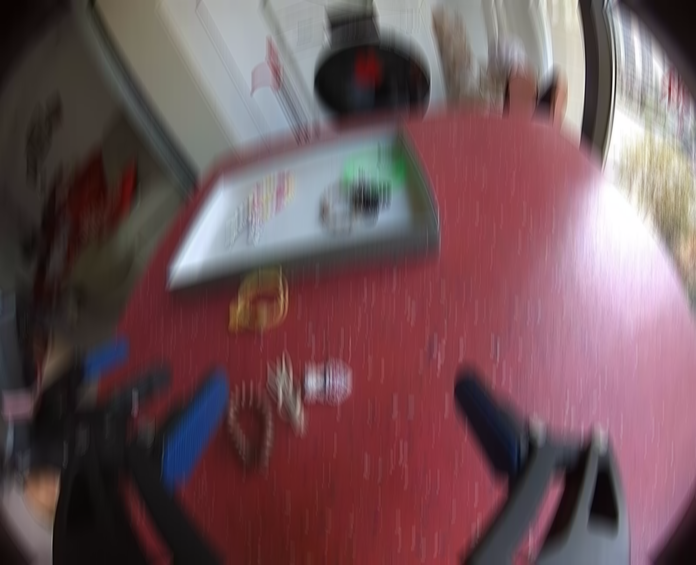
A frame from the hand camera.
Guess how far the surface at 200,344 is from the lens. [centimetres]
Estimated at 24.2 cm.
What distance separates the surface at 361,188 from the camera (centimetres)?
I'd say 28.0 cm.
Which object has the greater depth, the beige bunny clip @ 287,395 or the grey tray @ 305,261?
It would be the grey tray.
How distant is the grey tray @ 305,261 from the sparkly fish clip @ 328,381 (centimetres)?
10.5 cm
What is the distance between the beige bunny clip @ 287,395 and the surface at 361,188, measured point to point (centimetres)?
Roughly 22.4 cm in a straight line.
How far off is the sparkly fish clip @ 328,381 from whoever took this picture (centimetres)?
Somewhere near 17.6 cm.
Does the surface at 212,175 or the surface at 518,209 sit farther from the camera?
The surface at 212,175 is farther.
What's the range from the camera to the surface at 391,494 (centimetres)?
Around 12.9 cm.
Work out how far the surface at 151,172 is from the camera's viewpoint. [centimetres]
Close to 105.4 cm.
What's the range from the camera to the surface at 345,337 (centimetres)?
Estimated at 20.0 cm.
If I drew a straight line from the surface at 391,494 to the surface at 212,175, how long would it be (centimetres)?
Roughly 62.9 cm in a straight line.
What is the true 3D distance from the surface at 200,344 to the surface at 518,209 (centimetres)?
roughly 34.9 cm
